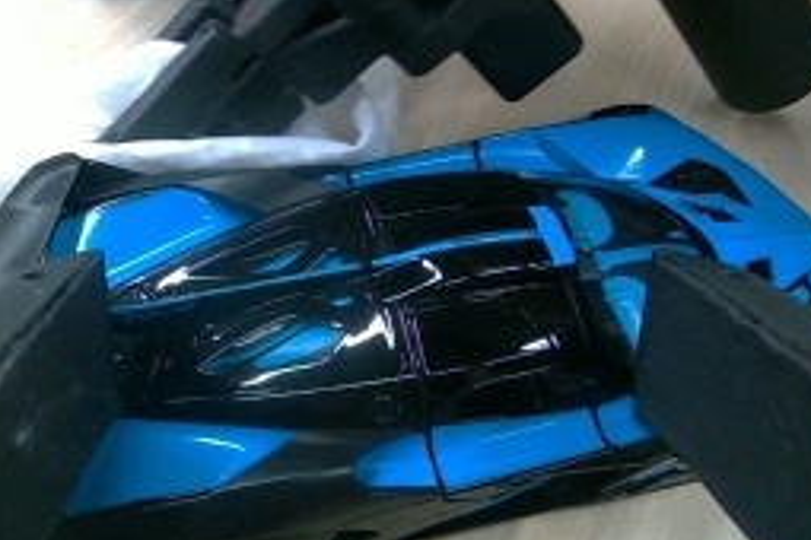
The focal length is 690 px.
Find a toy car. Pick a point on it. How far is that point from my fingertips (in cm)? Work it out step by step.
Where the fingertips would meet: at (367, 293), depth ~ 11.4 cm
Toy car: at (376, 312), depth ~ 9.2 cm
Ahead = object depth - fingertip depth = 9.2 - 11.4 = -2.2 cm
Right of the fingertips ~ -0.1 cm
Down from the fingertips ~ 0.1 cm
Total distance = sqrt(ahead**2 + right**2 + down**2) = sqrt((-2.2)**2 + (-0.1)**2 + 0.1**2) = 2.2 cm
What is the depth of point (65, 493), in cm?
7.3
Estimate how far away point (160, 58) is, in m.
0.128
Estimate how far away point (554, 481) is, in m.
0.103
